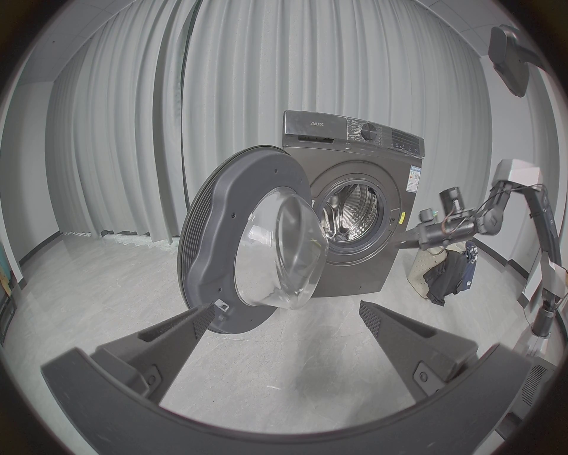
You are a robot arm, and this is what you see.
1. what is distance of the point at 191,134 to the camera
~0.862 m
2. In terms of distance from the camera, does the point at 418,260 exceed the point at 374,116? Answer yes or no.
No
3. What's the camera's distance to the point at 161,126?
~0.784 m
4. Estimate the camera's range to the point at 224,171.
~0.212 m
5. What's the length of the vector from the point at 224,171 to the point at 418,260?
~1.131 m
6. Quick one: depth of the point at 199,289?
~0.198 m
